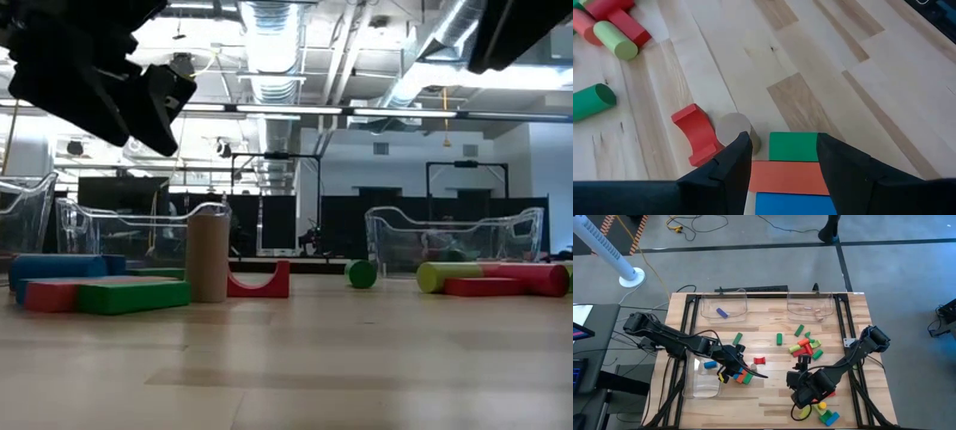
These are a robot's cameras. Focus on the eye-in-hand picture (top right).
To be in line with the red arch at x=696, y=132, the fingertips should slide 8.8cm to the left.
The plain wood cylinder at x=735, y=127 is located 6.4cm from the end effector's fingertips.
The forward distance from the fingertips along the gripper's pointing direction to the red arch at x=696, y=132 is 9.5cm.
